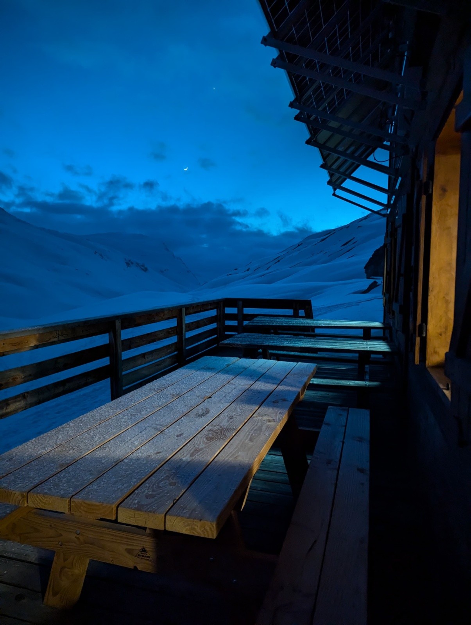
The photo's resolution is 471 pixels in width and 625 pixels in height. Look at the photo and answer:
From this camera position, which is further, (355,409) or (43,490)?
(355,409)

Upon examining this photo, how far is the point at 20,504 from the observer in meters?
1.15

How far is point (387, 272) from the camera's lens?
23.0 ft

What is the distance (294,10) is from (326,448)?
142 inches

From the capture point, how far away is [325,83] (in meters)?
5.05

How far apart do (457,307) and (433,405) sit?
1.00m

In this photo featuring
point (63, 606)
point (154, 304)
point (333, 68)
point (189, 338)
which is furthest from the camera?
point (154, 304)

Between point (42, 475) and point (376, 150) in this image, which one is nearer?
point (42, 475)

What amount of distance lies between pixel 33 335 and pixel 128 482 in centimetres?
233

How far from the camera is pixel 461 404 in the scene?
161 centimetres

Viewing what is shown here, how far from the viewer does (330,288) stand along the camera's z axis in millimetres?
32625

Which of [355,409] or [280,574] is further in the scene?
[355,409]

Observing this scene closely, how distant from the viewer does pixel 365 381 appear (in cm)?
399

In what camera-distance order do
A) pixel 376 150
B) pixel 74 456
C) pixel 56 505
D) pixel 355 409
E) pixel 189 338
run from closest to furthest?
pixel 56 505 < pixel 74 456 < pixel 355 409 < pixel 189 338 < pixel 376 150

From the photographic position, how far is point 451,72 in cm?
208

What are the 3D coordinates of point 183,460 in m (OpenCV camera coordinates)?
(-0.19, 0.54, 1.36)

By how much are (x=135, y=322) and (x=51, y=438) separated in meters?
3.19

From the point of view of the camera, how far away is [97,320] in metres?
3.88

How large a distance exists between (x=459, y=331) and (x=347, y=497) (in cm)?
90

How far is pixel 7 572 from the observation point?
188 cm

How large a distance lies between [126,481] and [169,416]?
621 millimetres

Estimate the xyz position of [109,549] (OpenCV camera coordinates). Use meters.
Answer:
(-0.47, 0.88, 1.39)

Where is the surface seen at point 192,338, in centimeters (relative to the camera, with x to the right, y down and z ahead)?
(-73, 45, 638)
